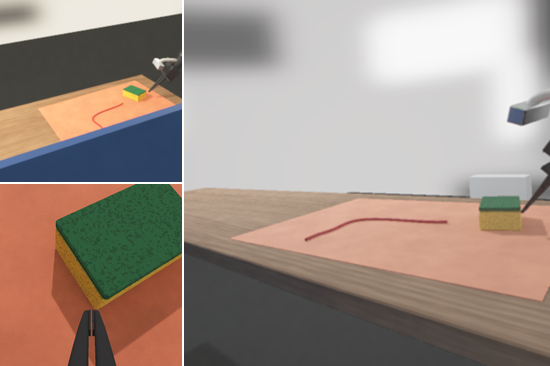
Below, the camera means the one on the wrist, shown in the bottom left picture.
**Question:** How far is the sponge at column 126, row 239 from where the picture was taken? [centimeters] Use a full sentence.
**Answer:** The sponge at column 126, row 239 sits 15.1 cm from the camera.

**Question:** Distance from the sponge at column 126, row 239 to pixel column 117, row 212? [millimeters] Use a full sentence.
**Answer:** A string stretched from pixel column 117, row 212 to the sponge at column 126, row 239 would measure 21 mm.

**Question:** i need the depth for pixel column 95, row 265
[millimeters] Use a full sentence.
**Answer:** Measured from the camera, pixel column 95, row 265 is 141 mm away.

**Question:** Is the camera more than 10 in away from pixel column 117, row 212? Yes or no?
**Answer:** No

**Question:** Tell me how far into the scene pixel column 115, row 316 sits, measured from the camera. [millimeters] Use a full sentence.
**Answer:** Seen from the camera, pixel column 115, row 316 lies at a depth of 171 mm.

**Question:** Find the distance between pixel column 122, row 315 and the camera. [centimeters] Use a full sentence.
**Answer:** Pixel column 122, row 315 sits 17.2 cm from the camera.

